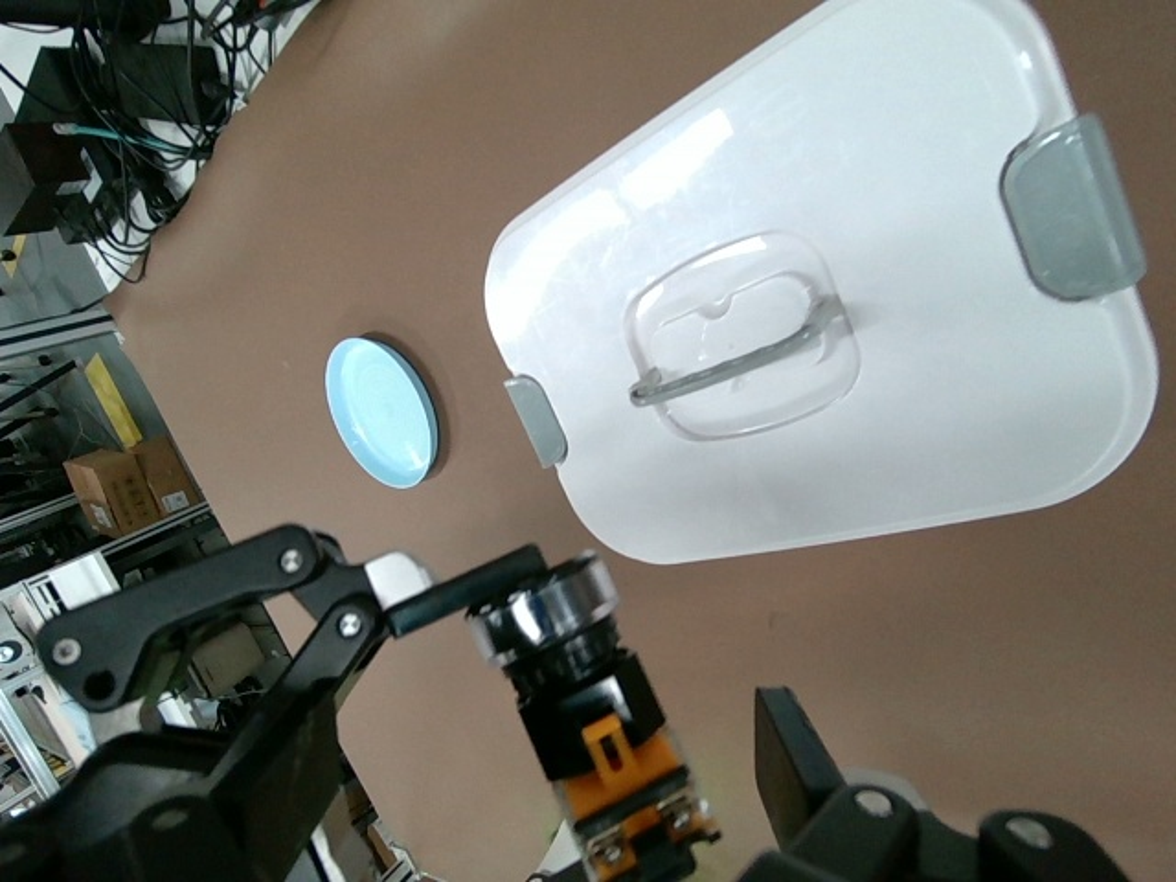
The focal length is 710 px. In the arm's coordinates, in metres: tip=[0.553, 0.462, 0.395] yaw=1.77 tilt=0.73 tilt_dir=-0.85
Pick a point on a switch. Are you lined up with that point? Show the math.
Switch: pixel (588, 708)
Going straight down, the gripper lands at: (550, 697)
Offset right in the picture: about 0.008 m
Offset up in the picture: about -0.002 m
Picture right, in the arm's axes = (cos(yaw), sin(yaw)) = (cos(1.77), sin(1.77)) = (-0.198, 0.980)
Picture up, in the arm's axes = (-sin(yaw), cos(yaw)) = (-0.980, -0.198)
Move = offset right * picture right + offset up * picture up = 0.008 * (-0.198, 0.980) + (-0.002) * (-0.980, -0.198) = (0.000, 0.008) m
Goal = tip + move = (0.553, 0.462) + (0.000, 0.008) = (0.553, 0.470) m
Distance to move = sqrt(0.000^2 + 0.008^2) = 0.008 m
Lined up (within 0.02 m)? 0.008 < 0.02, so yes
